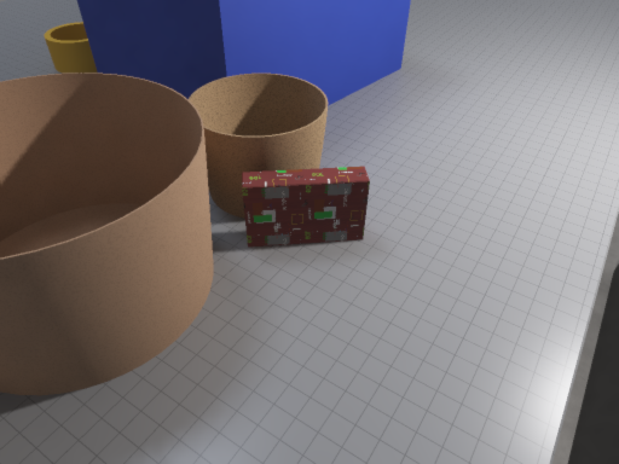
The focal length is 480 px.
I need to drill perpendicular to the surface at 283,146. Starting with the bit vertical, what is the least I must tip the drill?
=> Around 86 deg.
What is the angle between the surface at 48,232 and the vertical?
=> Around 90 deg.
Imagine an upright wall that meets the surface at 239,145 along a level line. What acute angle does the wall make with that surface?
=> Around 3 deg.
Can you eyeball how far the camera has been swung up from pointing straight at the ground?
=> Around 49 deg.
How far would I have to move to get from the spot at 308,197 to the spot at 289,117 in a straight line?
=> Around 14.6 cm.
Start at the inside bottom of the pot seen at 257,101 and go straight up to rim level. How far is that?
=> Around 9.5 cm.
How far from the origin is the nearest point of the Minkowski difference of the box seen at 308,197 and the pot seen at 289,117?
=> Around 0.9 cm.
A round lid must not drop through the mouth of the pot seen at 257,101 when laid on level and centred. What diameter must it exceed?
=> Around 12.8 cm.
